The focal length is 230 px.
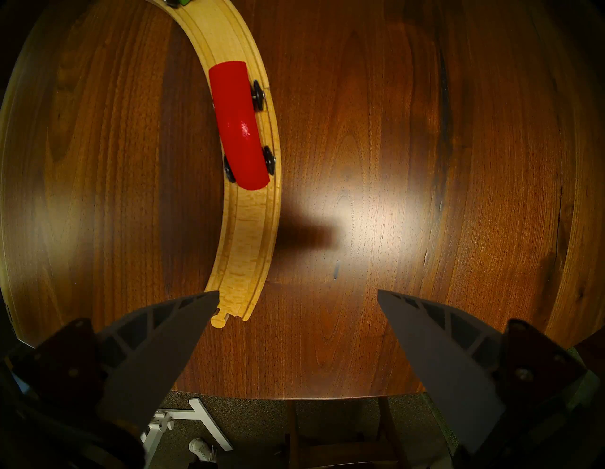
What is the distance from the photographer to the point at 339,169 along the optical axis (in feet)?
0.56

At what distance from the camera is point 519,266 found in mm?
190

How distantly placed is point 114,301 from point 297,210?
0.18 meters

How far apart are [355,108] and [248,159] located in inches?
3.60

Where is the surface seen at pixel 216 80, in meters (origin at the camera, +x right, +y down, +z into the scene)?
(-0.044, -0.081, 0.114)

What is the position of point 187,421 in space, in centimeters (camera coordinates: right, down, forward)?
(-64.2, 109.2, 113.4)

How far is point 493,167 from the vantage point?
173 millimetres

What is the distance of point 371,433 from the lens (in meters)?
1.19

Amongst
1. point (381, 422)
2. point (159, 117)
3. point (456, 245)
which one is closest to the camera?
point (159, 117)

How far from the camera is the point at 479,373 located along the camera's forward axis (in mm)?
51

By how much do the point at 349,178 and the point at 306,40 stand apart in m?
0.11

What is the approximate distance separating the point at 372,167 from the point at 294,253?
0.291 ft

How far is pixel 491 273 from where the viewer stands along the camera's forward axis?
190 millimetres

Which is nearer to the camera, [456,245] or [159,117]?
[159,117]

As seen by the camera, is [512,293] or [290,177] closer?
[290,177]

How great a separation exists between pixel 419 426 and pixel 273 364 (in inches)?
67.51

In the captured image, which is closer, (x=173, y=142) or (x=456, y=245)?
(x=173, y=142)

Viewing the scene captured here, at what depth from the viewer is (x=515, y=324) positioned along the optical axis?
0.179ft

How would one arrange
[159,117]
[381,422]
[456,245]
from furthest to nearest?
[381,422]
[456,245]
[159,117]

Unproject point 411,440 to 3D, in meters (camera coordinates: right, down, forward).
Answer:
(0.757, 1.387, 1.250)

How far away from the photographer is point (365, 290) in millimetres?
187

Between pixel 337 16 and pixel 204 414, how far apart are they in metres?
1.58

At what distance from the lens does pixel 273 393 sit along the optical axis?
203mm
